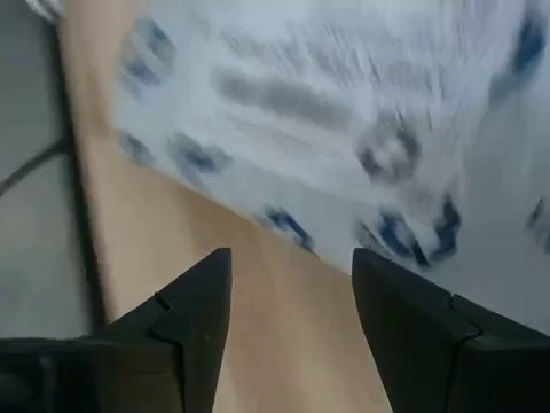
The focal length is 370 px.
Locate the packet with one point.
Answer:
(360,126)

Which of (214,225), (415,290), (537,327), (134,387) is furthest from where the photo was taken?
(214,225)

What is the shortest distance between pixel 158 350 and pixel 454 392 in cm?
4.9

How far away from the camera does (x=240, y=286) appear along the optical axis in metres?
0.168

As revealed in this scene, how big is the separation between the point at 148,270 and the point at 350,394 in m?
0.115

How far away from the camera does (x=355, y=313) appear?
14.4 cm

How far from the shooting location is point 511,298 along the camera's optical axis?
4.87 inches

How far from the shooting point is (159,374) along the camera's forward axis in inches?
1.93

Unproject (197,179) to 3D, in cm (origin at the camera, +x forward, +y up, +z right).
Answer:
(18.6, 1.4, -3.9)

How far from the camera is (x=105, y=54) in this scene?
9.28 inches

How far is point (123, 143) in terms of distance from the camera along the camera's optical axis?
0.705ft

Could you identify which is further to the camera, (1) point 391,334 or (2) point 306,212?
(2) point 306,212

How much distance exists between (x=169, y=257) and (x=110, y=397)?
15.8 centimetres

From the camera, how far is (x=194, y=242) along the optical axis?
0.602 feet

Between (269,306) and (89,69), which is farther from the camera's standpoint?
(89,69)

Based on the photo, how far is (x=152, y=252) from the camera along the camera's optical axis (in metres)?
0.194

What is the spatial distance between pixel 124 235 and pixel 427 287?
171 millimetres

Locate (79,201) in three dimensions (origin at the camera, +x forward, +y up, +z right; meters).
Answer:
(0.228, 0.003, -0.122)
